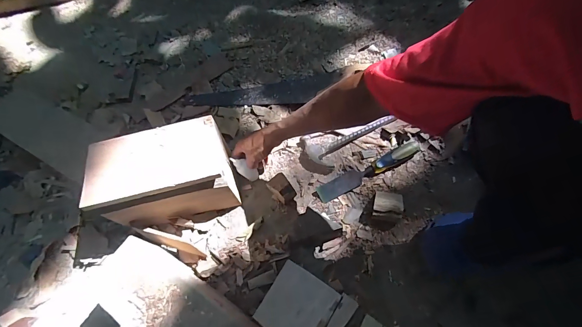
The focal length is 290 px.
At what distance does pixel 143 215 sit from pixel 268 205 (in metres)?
0.25

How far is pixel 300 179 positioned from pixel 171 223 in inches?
11.54

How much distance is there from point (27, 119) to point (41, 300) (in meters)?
0.42

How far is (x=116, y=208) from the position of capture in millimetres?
521

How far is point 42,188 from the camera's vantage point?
68.9cm

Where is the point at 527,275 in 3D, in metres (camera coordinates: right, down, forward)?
(0.401, 0.190, 0.497)

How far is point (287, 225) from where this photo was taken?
2.024 feet

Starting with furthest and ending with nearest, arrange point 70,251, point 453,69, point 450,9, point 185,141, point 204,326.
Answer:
point 450,9, point 70,251, point 185,141, point 204,326, point 453,69

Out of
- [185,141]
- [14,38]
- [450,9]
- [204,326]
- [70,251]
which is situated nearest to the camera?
[204,326]

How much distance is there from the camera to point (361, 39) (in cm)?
80.8

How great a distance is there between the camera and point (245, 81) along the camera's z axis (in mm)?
795

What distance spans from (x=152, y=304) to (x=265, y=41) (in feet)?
2.35

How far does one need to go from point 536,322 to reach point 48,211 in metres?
0.99

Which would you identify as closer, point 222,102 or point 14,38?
point 222,102

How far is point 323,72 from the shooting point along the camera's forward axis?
2.519 ft

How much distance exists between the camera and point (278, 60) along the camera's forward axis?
2.677 ft

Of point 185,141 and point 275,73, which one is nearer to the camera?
point 185,141

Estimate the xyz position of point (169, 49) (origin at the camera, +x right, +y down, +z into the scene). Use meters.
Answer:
(-0.360, -0.337, 0.869)

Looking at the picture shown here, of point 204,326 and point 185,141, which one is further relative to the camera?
point 185,141

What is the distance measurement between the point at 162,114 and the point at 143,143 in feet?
0.78

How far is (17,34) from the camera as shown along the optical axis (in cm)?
95.2

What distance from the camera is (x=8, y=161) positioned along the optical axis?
744 millimetres

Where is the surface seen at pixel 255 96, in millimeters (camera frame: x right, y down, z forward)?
(-92, -172, 756)
